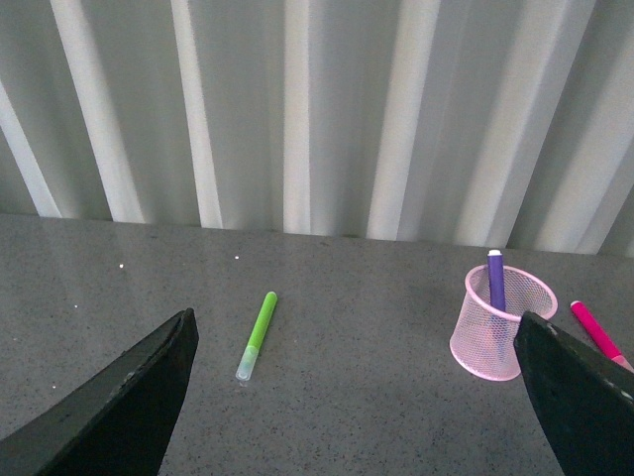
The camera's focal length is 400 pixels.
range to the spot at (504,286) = 455 mm
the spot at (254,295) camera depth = 538 mm
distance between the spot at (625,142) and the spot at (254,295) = 561 mm
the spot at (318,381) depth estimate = 419 mm
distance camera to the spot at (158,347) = 81 mm
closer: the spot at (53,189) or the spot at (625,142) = The spot at (625,142)
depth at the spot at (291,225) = 688 mm
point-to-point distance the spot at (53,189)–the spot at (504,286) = 698 mm
